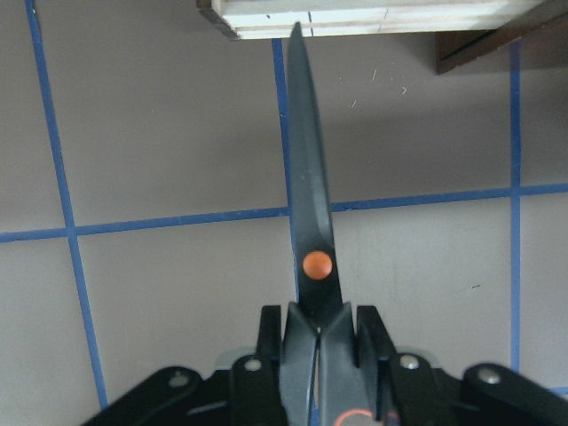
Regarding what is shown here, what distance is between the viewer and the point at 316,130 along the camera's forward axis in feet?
0.44

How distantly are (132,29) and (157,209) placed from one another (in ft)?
0.60

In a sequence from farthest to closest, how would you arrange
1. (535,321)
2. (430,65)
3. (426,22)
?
1. (535,321)
2. (430,65)
3. (426,22)

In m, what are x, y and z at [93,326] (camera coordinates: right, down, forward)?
(-0.213, 0.125, 0.449)

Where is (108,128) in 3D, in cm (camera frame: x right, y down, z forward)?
(-18.4, -8.6, 42.2)

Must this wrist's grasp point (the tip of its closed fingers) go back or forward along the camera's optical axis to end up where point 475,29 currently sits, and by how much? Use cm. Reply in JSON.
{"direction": "forward", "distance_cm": 14.8}

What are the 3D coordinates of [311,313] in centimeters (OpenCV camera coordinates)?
(0.8, 3.5, 14.2)

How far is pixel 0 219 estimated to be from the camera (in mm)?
433

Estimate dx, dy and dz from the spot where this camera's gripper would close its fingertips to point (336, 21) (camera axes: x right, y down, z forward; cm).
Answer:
(2.5, -20.0, 14.5)

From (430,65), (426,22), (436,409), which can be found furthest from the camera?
(430,65)

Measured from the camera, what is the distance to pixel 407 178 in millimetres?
432

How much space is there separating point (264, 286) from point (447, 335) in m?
0.21

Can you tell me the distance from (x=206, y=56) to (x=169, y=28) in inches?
1.78

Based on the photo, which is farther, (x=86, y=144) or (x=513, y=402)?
(x=86, y=144)

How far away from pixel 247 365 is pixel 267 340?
1.9 cm

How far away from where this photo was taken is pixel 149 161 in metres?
0.43

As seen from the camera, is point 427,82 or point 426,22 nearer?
point 426,22

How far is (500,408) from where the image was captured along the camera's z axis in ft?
0.32

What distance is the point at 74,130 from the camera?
0.42m

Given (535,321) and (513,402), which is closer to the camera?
(513,402)

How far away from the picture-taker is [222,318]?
0.45 metres

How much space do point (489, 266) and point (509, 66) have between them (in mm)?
210

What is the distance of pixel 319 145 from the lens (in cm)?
13.6

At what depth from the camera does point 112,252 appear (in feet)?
1.44

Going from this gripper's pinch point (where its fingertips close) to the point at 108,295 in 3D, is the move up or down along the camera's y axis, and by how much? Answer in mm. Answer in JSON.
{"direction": "down", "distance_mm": 33}

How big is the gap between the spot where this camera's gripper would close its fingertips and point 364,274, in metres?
0.29

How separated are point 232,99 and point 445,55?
210mm
